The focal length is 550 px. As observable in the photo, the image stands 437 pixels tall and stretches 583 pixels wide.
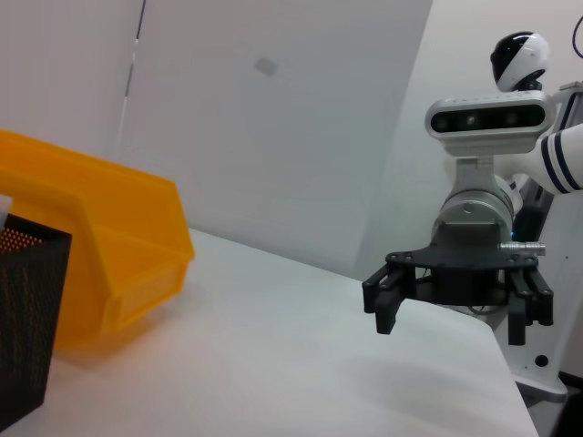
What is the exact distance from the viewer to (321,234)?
81.3cm

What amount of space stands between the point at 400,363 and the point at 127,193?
11.96 inches

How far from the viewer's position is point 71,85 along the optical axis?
699mm

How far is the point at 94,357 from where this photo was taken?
0.408 metres

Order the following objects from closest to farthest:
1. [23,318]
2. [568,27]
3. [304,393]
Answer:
[23,318], [304,393], [568,27]

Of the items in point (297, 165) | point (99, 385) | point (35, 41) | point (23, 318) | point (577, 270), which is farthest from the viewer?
point (577, 270)

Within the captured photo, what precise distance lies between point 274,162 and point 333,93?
12.9 cm

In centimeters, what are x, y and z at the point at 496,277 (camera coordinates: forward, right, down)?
(38.4, 14.6, 3.9)

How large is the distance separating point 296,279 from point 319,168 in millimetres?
175

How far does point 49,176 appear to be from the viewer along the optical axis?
51.0cm

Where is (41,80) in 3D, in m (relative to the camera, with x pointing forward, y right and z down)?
(0.642, -0.279, -0.161)

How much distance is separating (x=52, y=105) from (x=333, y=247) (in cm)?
41.8

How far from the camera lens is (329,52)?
2.536 feet

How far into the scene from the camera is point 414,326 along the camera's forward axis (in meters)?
0.663

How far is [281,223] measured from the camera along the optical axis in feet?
2.686

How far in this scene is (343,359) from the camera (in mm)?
516

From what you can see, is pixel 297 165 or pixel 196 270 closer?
pixel 196 270

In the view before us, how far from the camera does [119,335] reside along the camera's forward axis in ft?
1.473

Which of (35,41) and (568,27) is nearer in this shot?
(35,41)

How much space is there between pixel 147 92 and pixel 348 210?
345 millimetres

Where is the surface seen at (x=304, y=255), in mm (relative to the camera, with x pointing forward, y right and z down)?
(821, 29, 52)

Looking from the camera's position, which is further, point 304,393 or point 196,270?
point 196,270

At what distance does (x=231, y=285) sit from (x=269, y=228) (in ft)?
0.676
